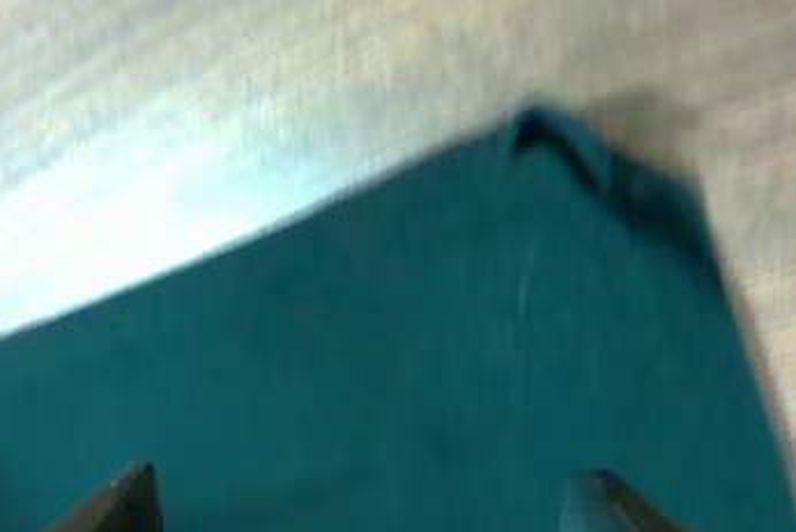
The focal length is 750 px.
The camera sees the dark fabric at pixel (465,342) at a depth of 0.250 meters.
The left/right gap between the gripper fingers and the dark fabric at pixel (465,342) measures 0.028 meters to the right.
